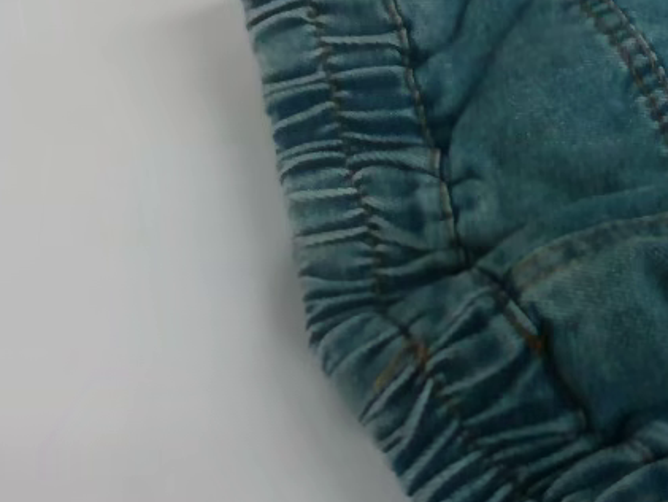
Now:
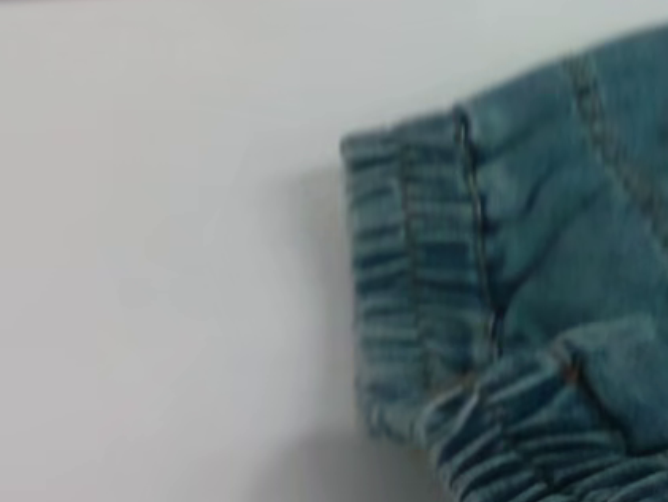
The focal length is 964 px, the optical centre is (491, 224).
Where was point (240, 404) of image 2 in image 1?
[171, 225]
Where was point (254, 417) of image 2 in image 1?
[187, 236]
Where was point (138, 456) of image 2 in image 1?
[71, 285]
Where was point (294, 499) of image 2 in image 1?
[237, 314]
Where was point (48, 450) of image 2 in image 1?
out of view
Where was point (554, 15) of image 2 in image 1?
out of view
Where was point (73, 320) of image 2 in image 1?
out of view
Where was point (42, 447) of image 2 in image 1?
out of view
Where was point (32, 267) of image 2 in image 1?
out of view
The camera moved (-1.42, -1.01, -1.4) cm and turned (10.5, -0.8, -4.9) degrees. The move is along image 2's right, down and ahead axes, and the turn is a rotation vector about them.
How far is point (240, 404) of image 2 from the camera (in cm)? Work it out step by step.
In image 1: (171, 225)
Lens distortion: small
Corrected for the turn = (171, 225) rotated by (-10.5, 0.8, 4.9) degrees = (175, 376)
Shift in x = 175 - 240 = -65 px
Pixels from centre = 175 - 491 = -316 px
Depth = (focal length × move right - pixels from centre × move ahead) / shift = (964 × (-1.42) - (-316) × (-1.4)) / (-65) = (-1368.88 - 442.4) / (-65) = -1811.28 / (-65) = 27.9 cm
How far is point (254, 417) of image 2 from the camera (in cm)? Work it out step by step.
In image 1: (187, 236)
Lens distortion: small
Corrected for the turn = (187, 236) rotated by (-10.5, 0.8, 4.9) degrees = (189, 388)
Shift in x = 189 - 254 = -65 px
Pixels from centre = 189 - 491 = -302 px
Depth = (focal length × move right - pixels from centre × move ahead) / shift = (964 × (-1.42) - (-302) × (-1.4)) / (-65) = (-1368.88 - 422.8) / (-65) = -1791.68 / (-65) = 27.6 cm
